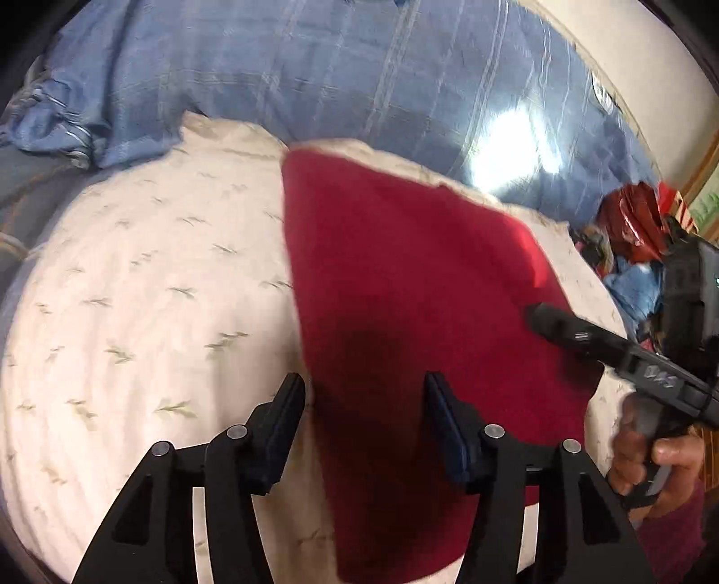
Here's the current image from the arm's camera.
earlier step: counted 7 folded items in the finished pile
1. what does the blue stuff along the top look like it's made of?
it looks like it's made of denim.
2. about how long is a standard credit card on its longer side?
about 8.5 cm
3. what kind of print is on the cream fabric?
small scattered green leaf sprigs
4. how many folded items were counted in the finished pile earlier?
7 folded items
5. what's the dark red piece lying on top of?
a pale cover
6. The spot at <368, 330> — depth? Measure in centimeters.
12.8 centimeters
